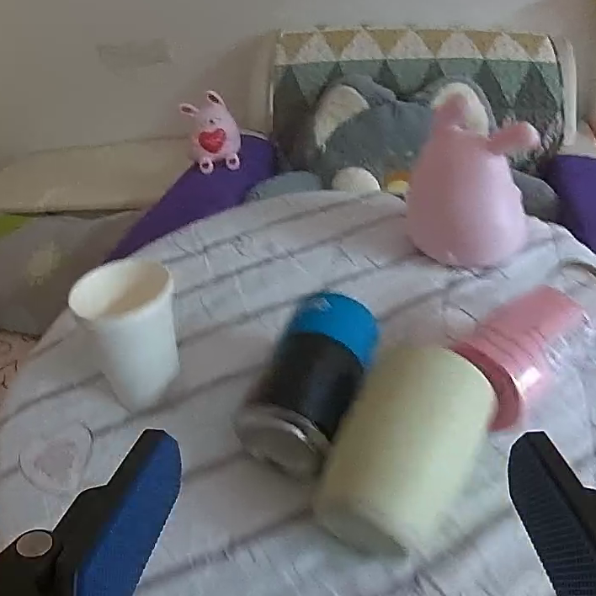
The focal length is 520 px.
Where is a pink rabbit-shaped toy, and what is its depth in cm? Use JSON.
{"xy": [466, 211], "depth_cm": 43.2}
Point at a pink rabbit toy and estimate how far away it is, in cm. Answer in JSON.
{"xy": [214, 124], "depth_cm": 99.3}
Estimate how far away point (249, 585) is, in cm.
25.2
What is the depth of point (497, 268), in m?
0.460
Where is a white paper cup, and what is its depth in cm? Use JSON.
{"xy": [139, 344], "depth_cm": 31.8}
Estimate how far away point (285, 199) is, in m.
0.594
